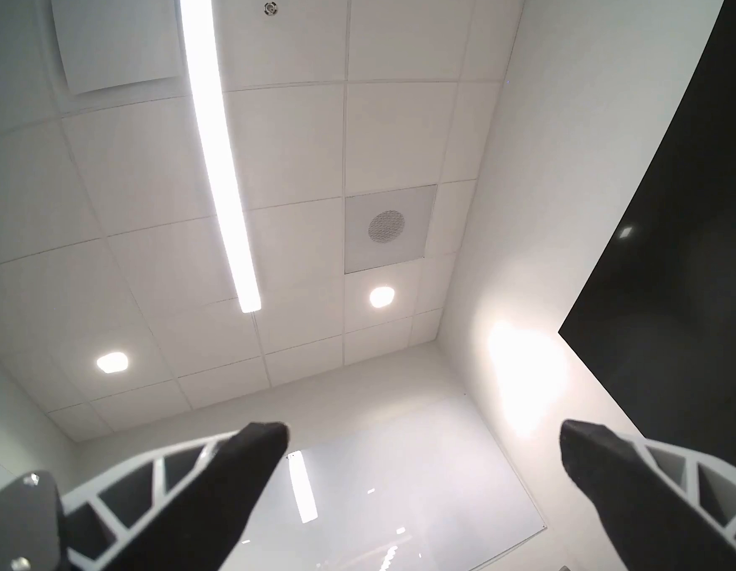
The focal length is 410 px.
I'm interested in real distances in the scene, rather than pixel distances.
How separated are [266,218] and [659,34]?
1.967m

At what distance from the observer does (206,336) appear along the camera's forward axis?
8.789 feet

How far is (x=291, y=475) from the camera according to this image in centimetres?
278.8

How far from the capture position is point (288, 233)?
2383 mm

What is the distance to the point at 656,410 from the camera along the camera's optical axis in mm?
1419

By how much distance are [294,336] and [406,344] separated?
41.46 inches

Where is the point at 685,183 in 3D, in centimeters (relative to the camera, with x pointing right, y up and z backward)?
(102.1, 35.1, -115.5)

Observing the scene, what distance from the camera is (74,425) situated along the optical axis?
9.051 feet

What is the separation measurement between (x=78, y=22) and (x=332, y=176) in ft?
4.267

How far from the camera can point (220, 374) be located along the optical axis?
2.975 meters

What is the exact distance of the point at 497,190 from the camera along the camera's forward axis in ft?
7.877

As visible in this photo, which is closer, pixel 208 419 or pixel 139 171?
pixel 139 171

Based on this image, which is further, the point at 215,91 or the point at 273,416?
the point at 273,416

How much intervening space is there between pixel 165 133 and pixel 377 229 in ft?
4.146

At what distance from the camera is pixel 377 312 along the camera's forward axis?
3.125 meters

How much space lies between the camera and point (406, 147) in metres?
2.266

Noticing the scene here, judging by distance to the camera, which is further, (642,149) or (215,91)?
(215,91)

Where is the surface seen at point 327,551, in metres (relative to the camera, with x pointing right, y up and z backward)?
(-0.291, -1.678, -2.416)

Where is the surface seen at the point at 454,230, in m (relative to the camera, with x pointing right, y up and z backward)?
(0.599, 0.395, -2.829)

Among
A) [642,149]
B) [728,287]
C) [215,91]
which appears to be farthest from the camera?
[215,91]

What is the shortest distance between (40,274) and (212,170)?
1.067 metres

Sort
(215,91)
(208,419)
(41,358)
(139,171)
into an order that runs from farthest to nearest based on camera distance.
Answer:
1. (208,419)
2. (41,358)
3. (139,171)
4. (215,91)

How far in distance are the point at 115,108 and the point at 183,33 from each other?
0.409 metres
